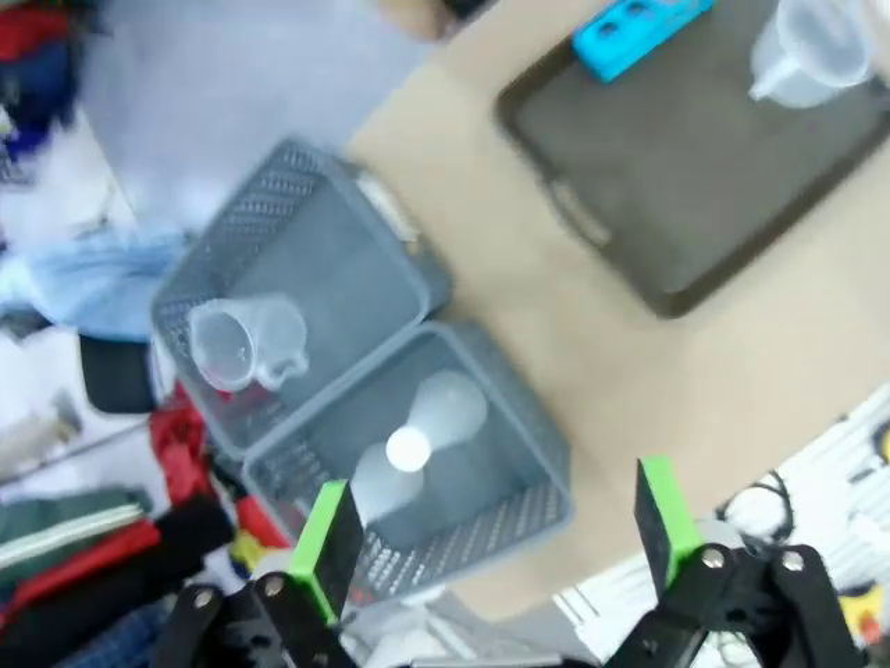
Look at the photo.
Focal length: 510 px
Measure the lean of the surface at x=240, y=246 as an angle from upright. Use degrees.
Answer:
3
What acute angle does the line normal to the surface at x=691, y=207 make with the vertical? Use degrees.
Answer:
0
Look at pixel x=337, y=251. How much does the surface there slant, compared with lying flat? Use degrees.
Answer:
1
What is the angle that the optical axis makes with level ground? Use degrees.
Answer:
69
